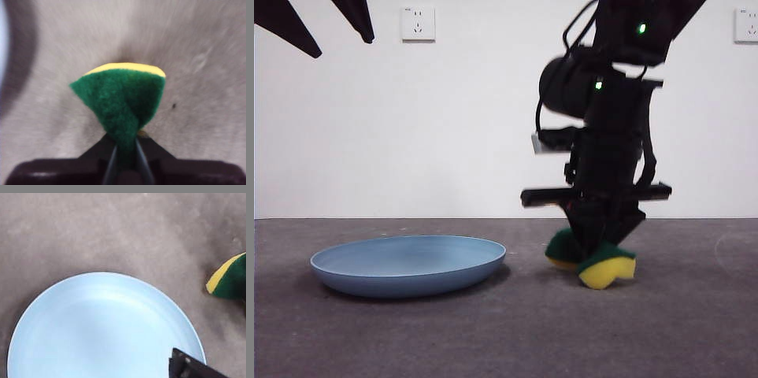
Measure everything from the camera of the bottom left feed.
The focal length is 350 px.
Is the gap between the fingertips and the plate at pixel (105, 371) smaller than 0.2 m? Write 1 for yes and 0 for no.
0
